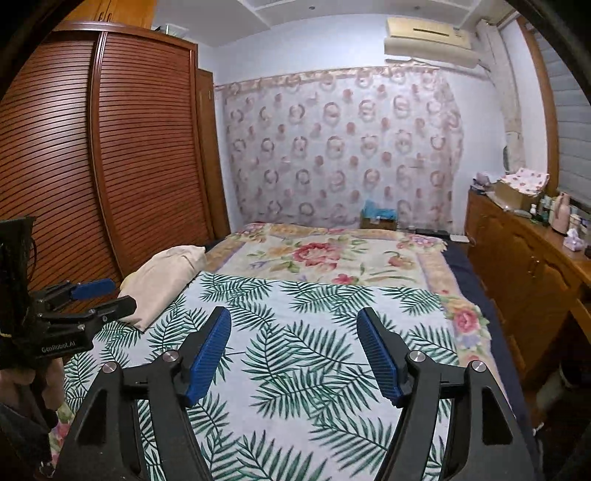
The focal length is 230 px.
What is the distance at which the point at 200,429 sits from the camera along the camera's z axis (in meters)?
0.17

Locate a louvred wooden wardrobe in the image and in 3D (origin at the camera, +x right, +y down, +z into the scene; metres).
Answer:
(111, 155), at (-0.801, -0.416, 0.695)

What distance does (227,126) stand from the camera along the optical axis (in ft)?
6.86

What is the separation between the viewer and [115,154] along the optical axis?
71.6cm

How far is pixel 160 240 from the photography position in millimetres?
1052

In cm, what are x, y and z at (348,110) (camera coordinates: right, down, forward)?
(46.3, -124.0, 172.7)

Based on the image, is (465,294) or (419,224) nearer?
(465,294)

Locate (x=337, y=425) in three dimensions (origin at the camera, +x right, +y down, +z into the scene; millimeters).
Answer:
(40, 169, 176)

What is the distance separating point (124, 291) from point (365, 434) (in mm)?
534

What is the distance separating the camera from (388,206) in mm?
1959

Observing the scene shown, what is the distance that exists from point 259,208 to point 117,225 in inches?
65.80

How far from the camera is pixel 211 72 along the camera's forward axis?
1.73 m

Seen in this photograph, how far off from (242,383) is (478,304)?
892mm

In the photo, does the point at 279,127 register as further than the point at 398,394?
Yes

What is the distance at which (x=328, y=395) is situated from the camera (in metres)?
0.21

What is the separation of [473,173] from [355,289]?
2064 millimetres

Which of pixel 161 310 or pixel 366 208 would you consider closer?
pixel 161 310

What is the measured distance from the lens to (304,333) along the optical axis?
1.015ft
